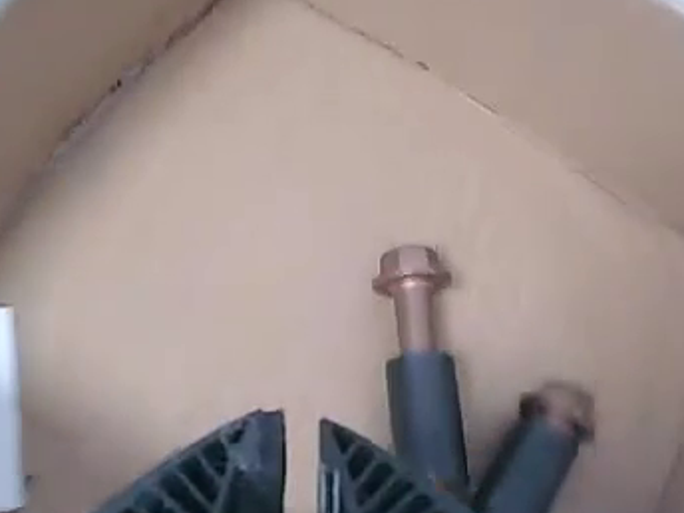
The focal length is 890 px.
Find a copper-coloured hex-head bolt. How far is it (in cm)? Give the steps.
Position in the image: (412, 275)
Edges: (397, 246), (434, 334)
Apparent size = √((434 - 397)² + (334 - 246)²) = 95 px
Physical size ≈ 2.5 cm
Depth = focal length × physical size / apparent size = 890 × 2.5 / 95 = 23.4 cm
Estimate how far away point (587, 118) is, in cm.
25.6
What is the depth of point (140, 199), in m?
0.240
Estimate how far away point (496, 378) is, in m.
0.245
